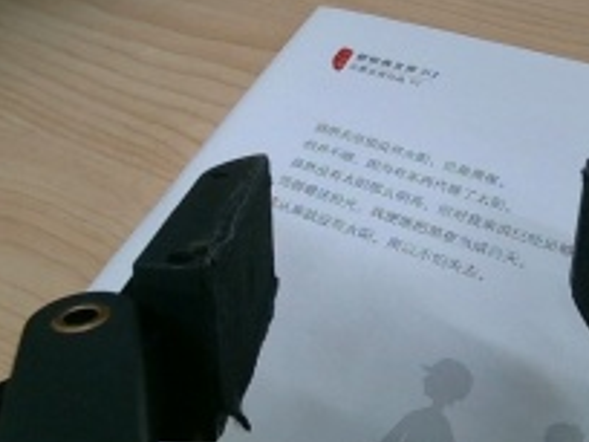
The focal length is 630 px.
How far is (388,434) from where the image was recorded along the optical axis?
0.113m

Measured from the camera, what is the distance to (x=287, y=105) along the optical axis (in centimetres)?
16.8

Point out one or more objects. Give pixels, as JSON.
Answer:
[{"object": "white book", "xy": [573, 169]}]

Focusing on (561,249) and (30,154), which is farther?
(30,154)

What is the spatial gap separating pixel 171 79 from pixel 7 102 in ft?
0.197

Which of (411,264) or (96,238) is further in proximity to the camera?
(96,238)

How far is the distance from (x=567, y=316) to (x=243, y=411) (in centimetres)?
6.5

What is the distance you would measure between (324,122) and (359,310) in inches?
2.18

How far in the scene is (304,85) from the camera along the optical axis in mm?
172

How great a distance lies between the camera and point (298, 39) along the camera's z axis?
0.608 ft

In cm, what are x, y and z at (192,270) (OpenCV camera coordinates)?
(-1.1, 0.5, 7.0)

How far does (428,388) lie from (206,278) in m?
0.063

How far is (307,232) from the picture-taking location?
142mm

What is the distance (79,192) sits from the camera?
211mm

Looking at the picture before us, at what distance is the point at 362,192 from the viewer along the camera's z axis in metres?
0.146

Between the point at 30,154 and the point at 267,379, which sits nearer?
the point at 267,379

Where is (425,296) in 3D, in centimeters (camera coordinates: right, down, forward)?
(2.7, 1.5, 12.8)

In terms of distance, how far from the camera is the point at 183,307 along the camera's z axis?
2.84 inches
